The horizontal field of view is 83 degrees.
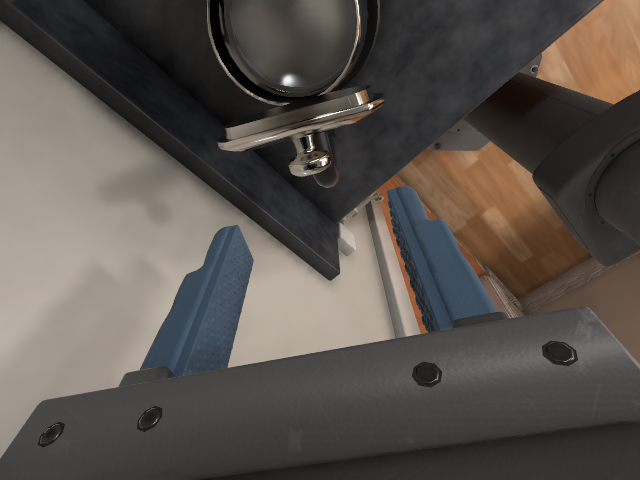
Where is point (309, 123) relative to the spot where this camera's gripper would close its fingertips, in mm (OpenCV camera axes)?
(-3, -50, 18)

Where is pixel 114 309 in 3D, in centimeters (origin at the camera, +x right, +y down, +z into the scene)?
(-11.3, 3.8, 19.8)

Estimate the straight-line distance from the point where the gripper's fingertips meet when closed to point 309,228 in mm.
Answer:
264

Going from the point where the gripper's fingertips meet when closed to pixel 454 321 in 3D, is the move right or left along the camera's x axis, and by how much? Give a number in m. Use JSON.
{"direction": "right", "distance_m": 0.032}

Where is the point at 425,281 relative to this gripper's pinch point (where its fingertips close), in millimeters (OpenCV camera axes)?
(30, 17, -58)

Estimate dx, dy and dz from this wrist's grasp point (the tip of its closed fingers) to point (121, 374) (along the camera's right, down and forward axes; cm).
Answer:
(-9.7, 7.2, 2.6)

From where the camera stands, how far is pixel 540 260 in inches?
65.63

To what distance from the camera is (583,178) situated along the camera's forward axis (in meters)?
0.528

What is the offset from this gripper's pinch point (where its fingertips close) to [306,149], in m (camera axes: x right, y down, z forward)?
(-0.006, -0.043, 0.039)

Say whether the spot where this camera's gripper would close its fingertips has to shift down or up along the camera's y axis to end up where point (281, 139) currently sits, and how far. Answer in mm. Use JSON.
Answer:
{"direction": "up", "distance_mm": 44}

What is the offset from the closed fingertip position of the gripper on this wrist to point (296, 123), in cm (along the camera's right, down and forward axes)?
(-1.0, -5.0, 1.8)

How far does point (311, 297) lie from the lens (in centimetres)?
36.2

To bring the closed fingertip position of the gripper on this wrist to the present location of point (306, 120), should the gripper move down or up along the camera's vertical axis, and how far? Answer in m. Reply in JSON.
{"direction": "up", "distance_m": 0.051}

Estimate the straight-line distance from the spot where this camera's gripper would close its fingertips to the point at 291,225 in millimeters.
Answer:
235

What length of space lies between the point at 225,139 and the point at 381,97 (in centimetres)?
8.3

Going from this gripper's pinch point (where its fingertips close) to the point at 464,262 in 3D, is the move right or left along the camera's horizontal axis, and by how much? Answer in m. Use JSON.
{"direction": "right", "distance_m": 0.041}

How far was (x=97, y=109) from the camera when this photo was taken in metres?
0.294

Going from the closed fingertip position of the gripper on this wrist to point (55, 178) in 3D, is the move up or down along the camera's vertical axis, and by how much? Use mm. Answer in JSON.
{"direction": "up", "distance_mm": 32}

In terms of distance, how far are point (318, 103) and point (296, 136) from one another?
19 millimetres

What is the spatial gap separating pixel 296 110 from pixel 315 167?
0.031 metres
